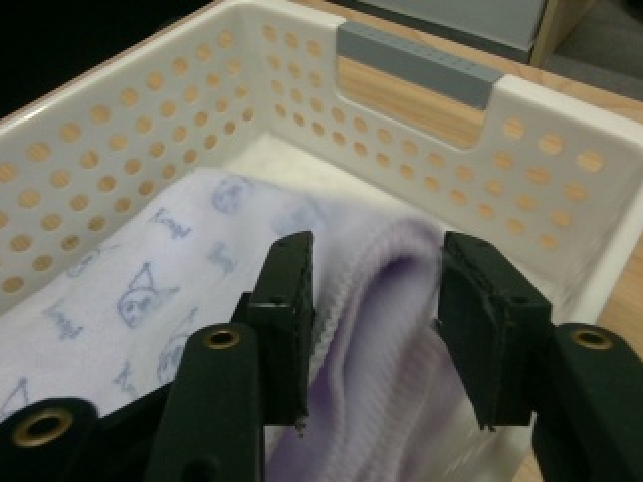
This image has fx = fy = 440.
<question>What's the distance from my viewpoint to pixel (x=503, y=27)? A rough figure will do. Reply in plain English.</question>
<answer>In camera coordinates, pixel (x=503, y=27) has a depth of 46 inches.</answer>
<question>Tell me the distance from the viewpoint to pixel (x=79, y=57). A rough figure will do. Reply in plain English.</question>
<answer>The range from the camera to pixel (x=79, y=57) is 36 inches.</answer>
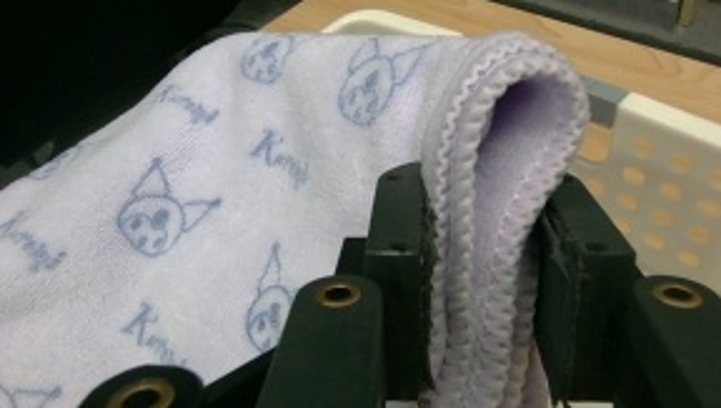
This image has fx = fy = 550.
<question>What's the distance from my viewpoint to pixel (x=714, y=36)? A rough figure will do. Reply in plain English.</question>
<answer>In camera coordinates, pixel (x=714, y=36) has a depth of 45 inches.</answer>
<question>Tell me the distance from the viewpoint to pixel (x=111, y=1). A rough figure will do. Reply in plain English.</question>
<answer>The range from the camera to pixel (x=111, y=1) is 39 inches.</answer>
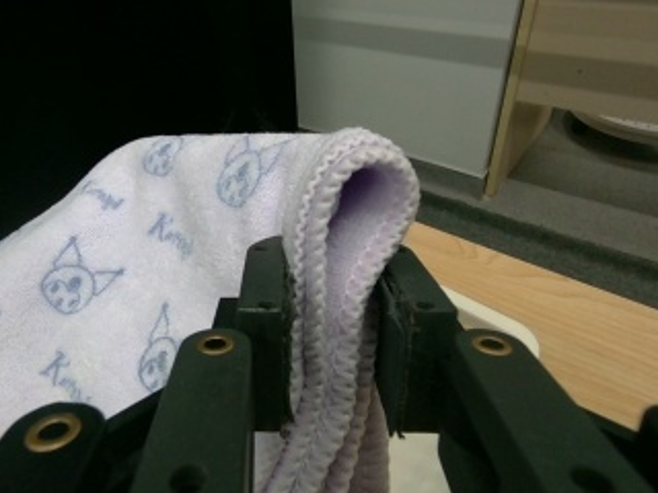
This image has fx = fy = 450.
<question>What's the distance from my viewpoint to pixel (x=628, y=268)? A rough figure will do. Reply in plain English.</question>
<answer>In camera coordinates, pixel (x=628, y=268) has a depth of 48 inches.</answer>
<question>Tell me the distance from the viewpoint to pixel (x=523, y=241). A rough figure will do. Reply in plain English.</question>
<answer>The range from the camera to pixel (x=523, y=241) is 52 inches.</answer>
